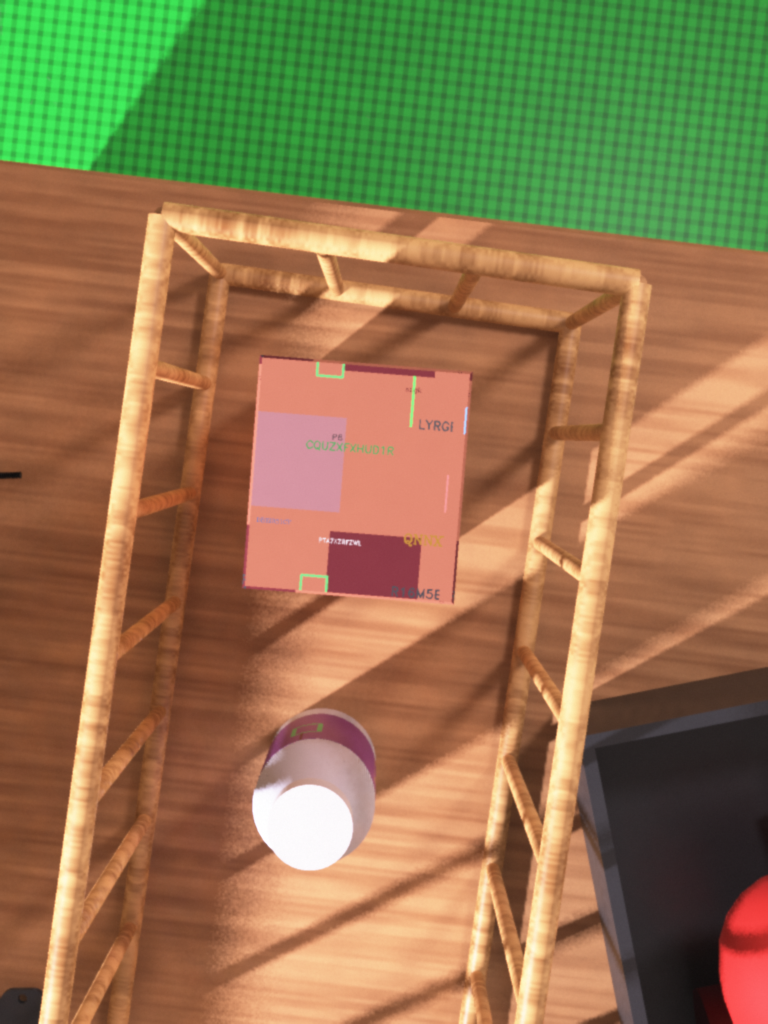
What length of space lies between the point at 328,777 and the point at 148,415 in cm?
16.8

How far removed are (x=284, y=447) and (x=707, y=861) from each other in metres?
0.327

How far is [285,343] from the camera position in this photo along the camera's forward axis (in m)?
0.757

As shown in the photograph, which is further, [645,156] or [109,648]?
[645,156]

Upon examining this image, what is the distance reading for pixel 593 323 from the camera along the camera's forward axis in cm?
75.6

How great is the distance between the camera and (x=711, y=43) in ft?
5.195

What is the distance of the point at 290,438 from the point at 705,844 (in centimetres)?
32.3

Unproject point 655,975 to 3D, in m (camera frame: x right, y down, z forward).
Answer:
(0.114, 0.194, 0.765)

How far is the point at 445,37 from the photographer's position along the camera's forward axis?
158.3 centimetres

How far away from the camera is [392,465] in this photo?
1.752 ft

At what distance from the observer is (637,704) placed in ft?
2.407

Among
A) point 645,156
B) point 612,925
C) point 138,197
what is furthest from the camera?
point 645,156

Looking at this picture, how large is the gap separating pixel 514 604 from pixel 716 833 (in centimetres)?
12.8

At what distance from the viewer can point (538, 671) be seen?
0.671 m

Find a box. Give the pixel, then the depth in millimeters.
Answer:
(357,479), 534 millimeters

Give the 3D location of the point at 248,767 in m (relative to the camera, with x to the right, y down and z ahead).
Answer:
(-0.057, 0.107, 0.764)

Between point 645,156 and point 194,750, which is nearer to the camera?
point 194,750

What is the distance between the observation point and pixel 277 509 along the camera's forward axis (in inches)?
21.05
